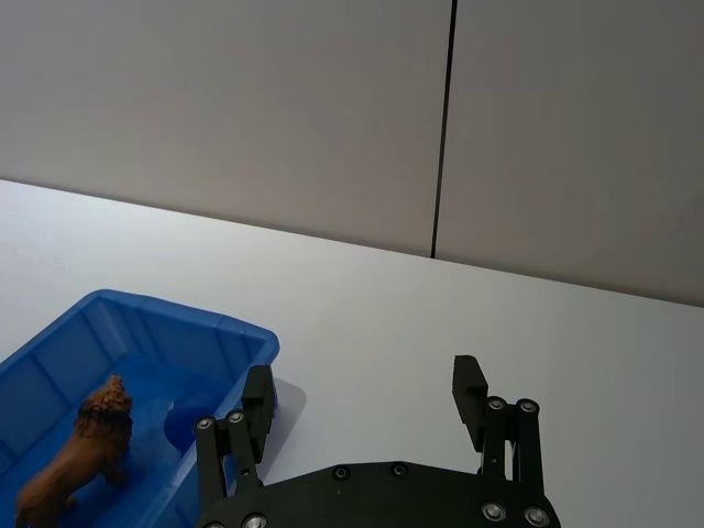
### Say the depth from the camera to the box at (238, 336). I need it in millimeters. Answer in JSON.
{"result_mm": 317}

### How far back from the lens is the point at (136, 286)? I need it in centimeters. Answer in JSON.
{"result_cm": 48.2}

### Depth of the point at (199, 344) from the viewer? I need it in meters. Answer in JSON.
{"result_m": 0.343}

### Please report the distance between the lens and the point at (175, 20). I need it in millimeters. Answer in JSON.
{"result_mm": 454}

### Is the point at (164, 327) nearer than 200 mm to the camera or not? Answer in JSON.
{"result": false}

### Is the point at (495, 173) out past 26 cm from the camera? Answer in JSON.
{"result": true}

